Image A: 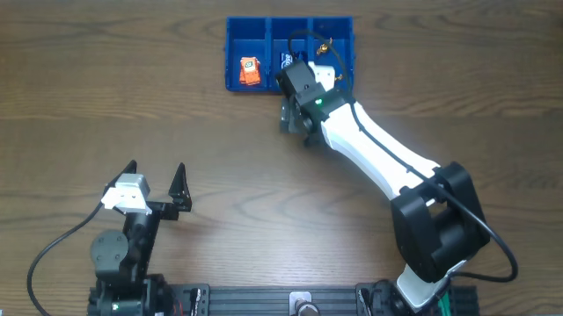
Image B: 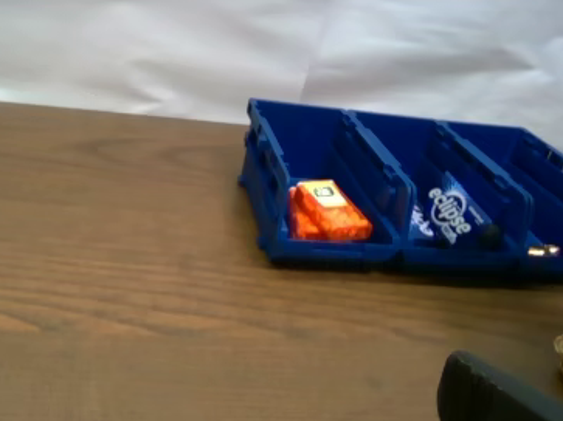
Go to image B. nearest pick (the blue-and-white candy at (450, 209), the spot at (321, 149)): the blue-and-white candy at (450, 209)
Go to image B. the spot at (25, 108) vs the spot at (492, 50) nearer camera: the spot at (25, 108)
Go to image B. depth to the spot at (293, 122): 50.5 centimetres
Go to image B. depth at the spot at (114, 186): 45.3 centimetres
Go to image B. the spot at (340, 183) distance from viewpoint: 48.9 centimetres
